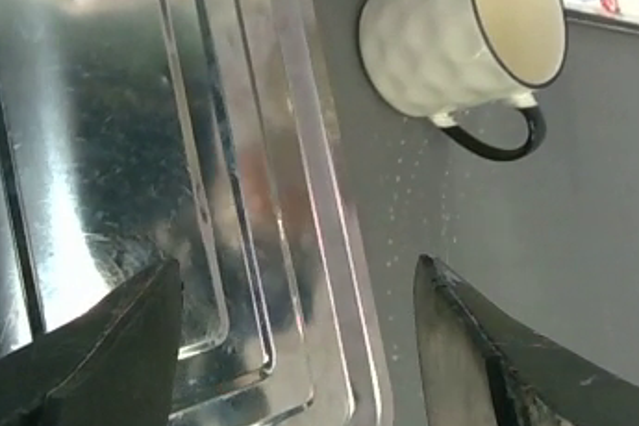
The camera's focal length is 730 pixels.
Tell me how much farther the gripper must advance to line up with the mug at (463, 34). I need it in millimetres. Close to 210 millimetres.
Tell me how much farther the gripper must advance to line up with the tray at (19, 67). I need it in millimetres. Close to 143 millimetres.
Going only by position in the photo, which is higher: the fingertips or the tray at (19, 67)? In the photo, the tray at (19, 67) appears higher than the fingertips.
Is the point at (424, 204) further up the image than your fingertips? Yes.
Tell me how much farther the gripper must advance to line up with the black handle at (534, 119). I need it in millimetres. Close to 199 millimetres.
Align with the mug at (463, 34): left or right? Right, I think.
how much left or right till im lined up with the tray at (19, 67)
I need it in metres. About 0.113 metres left, I think.
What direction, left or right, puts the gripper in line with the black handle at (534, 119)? Easy: right.
